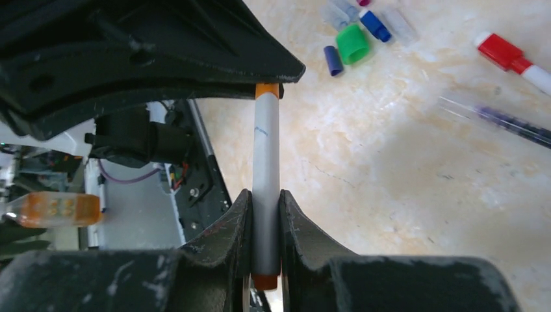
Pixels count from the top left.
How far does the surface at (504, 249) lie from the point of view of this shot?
0.183 m.
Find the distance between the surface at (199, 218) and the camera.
0.422 m.
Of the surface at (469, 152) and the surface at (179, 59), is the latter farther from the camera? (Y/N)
N.
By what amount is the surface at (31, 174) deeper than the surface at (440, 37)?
2.183 m.
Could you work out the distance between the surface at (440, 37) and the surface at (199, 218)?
0.368 m.
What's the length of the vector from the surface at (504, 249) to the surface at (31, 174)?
3.179 m.
